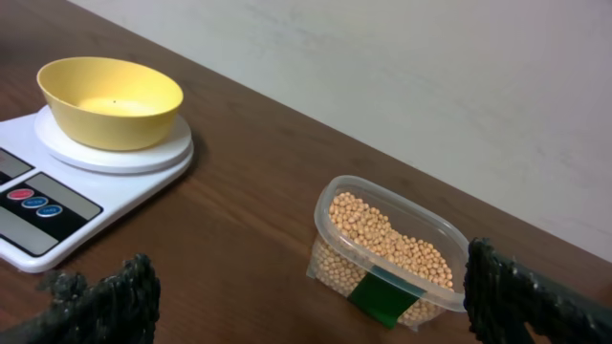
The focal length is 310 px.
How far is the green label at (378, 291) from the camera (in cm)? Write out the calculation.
Real span ≈ 4.4 cm
Endpoints: (362, 280), (405, 309)
Span in pixels = √((405 − 362)² + (309 − 280)²) = 52 px
Depth = focal length × real span ÷ span in pixels = 310 × 4.4 ÷ 52 = 26.2 cm
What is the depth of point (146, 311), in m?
0.09
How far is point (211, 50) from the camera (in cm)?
61.6
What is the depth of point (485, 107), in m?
0.52
